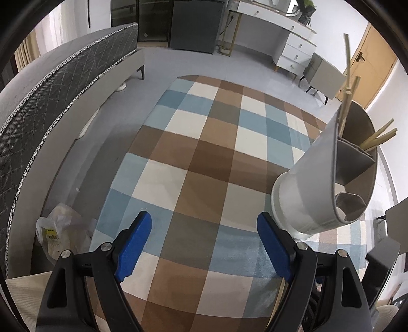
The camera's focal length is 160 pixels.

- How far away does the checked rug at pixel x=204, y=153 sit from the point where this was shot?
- Approximately 25.1 centimetres
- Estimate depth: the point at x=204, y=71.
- Approximately 107.7 centimetres
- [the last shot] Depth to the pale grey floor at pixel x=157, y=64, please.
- Approximately 106.9 centimetres
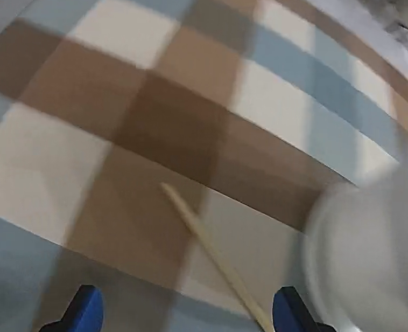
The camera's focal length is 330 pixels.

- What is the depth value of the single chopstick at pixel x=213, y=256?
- Approximately 17.5 centimetres
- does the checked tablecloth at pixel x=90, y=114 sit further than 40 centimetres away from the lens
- No
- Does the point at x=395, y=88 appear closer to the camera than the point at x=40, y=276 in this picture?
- No
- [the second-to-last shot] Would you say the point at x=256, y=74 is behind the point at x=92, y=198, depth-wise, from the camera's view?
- Yes
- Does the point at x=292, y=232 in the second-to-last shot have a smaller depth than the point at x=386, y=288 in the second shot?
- No
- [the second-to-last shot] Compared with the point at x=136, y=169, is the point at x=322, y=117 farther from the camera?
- Yes
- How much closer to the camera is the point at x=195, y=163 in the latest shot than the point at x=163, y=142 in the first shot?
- 5.4 centimetres
